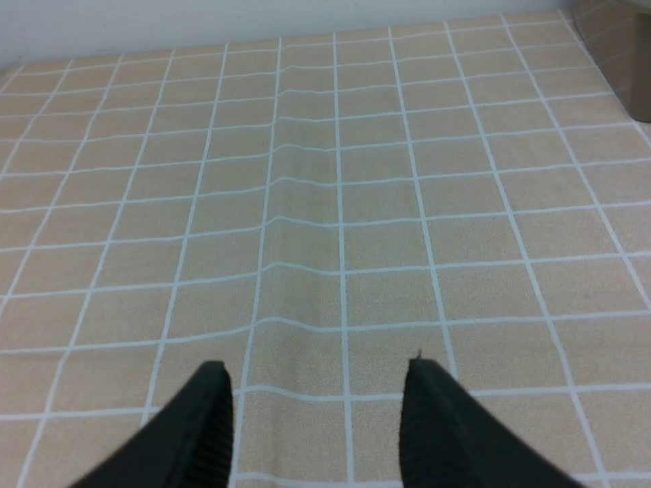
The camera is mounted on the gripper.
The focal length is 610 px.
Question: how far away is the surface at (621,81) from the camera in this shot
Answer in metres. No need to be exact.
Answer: 0.41 m

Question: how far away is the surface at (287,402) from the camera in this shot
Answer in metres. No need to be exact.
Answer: 0.27 m

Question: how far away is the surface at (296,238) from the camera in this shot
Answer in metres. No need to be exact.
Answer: 0.35 m

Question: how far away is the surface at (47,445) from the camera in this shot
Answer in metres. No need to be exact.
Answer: 0.27 m

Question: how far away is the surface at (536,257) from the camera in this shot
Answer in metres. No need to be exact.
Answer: 0.33 m

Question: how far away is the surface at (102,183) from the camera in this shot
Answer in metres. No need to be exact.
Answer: 0.41 m

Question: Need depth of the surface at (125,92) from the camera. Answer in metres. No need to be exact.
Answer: 0.50 m

